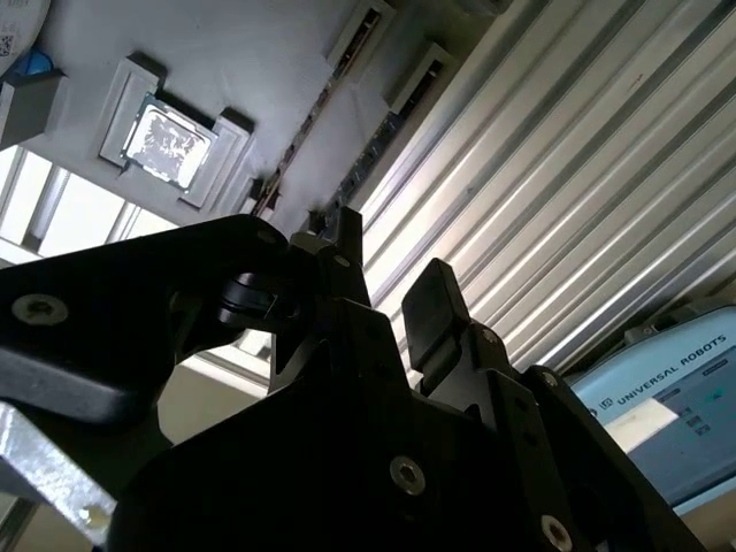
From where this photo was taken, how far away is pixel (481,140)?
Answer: 25.5 centimetres
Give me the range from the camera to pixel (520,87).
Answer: 24.2 centimetres
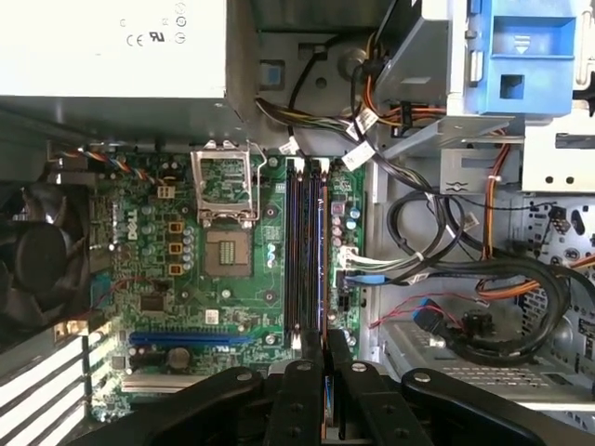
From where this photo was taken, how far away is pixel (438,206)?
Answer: 28.5 centimetres
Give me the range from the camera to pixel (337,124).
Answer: 31.0 centimetres
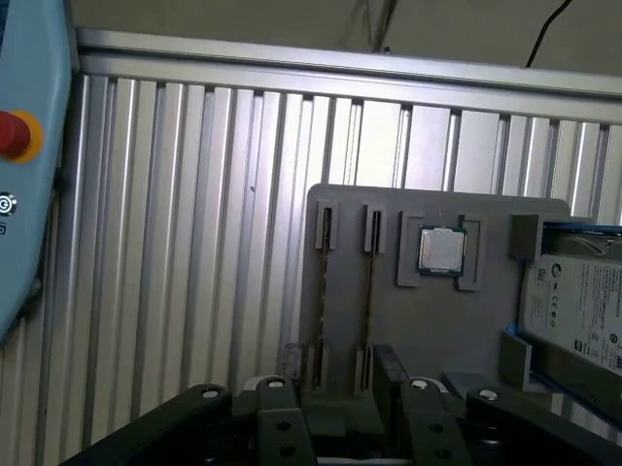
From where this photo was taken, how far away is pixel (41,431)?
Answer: 32.5 centimetres
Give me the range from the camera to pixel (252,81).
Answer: 30.6 centimetres
